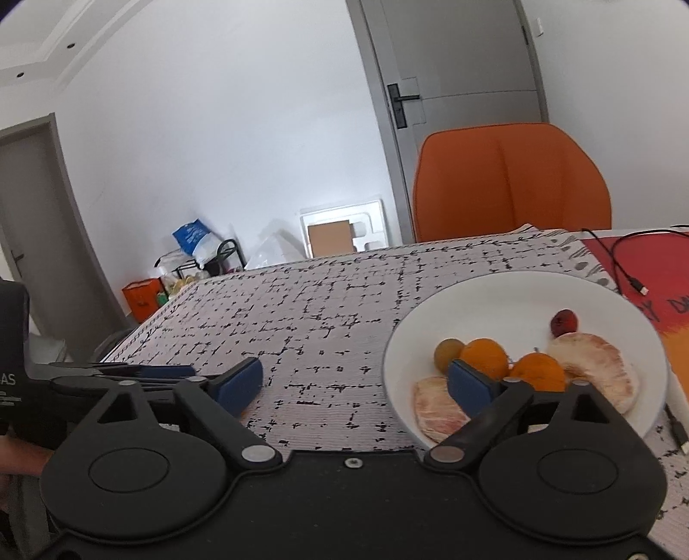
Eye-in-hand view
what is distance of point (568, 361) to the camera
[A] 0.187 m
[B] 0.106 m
A
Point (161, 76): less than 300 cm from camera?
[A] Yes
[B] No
A
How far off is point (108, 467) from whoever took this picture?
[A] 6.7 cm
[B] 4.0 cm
B
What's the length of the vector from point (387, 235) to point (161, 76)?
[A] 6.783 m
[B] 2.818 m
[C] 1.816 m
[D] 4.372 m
C
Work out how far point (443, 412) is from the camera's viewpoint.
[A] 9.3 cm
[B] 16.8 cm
B
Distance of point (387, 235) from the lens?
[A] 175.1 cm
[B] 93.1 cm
A
